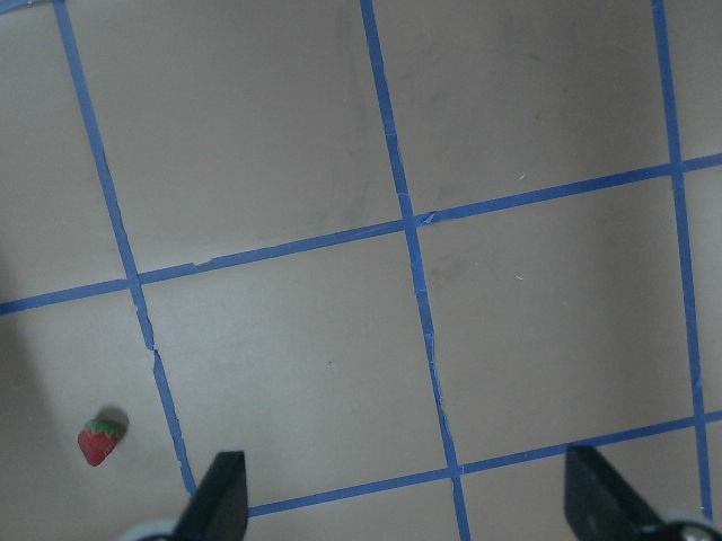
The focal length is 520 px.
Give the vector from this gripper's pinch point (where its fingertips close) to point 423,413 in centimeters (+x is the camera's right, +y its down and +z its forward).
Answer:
(4.2, 6.8, 30.7)

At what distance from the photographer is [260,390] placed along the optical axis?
18.10 inches

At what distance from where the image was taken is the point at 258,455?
469 millimetres

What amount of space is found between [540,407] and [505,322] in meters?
0.09

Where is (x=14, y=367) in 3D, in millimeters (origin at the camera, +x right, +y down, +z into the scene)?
(-301, 83, 450)

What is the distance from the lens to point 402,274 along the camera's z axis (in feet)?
1.47

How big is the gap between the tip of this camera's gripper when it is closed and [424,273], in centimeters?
29.5

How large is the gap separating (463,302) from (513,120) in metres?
0.16

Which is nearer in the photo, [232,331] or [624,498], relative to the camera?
[624,498]

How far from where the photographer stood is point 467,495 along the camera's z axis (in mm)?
482

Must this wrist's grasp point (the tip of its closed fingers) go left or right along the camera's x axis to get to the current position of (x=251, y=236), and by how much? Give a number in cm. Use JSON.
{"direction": "left", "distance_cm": 10.6}

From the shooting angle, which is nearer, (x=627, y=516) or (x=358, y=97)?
(x=627, y=516)

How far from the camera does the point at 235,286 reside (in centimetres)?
44.5

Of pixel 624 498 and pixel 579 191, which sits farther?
pixel 579 191

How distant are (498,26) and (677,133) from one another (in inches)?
6.89

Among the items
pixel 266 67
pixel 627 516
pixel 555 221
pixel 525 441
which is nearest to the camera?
pixel 627 516

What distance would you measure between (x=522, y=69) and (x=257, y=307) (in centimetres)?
29.4

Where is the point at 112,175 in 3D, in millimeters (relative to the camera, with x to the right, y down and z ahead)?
(-204, -80, 427)

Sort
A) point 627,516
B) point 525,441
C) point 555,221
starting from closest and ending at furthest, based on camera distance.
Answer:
point 627,516 < point 555,221 < point 525,441

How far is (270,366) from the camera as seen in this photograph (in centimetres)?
45.7

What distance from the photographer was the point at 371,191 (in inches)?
17.14

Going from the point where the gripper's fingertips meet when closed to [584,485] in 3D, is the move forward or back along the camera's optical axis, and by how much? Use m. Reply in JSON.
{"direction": "back", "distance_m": 0.029}

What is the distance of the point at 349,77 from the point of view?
0.42 meters

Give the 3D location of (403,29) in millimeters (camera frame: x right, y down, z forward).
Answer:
(32, -193, 415)

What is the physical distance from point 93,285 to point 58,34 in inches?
7.93

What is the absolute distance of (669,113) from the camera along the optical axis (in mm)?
431

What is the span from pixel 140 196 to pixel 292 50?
0.17m
